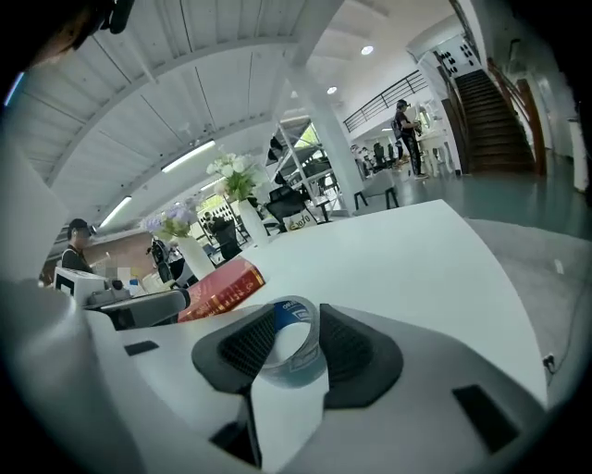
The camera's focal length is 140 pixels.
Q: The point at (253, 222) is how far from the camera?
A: Depth: 22 in.
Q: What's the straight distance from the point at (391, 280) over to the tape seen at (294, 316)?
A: That's roughly 6 in.
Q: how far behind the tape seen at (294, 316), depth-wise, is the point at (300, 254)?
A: It's 9 in farther away.
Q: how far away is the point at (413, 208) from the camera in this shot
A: Roughly 13 in.
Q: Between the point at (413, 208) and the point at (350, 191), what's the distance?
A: Roughly 59 in.
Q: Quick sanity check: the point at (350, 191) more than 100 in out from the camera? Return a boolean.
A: false
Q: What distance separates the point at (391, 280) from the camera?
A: Roughly 7 in from the viewpoint.
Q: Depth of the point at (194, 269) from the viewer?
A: I'd estimate 16 in.
